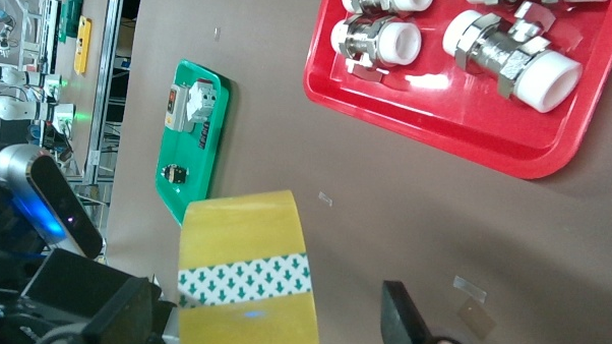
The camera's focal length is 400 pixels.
In the wrist camera image, what side-to-side and up-down translation aligns the tool tip with the tape at (247, 301), in millimeters?

9 millimeters left / 4 millimeters down.

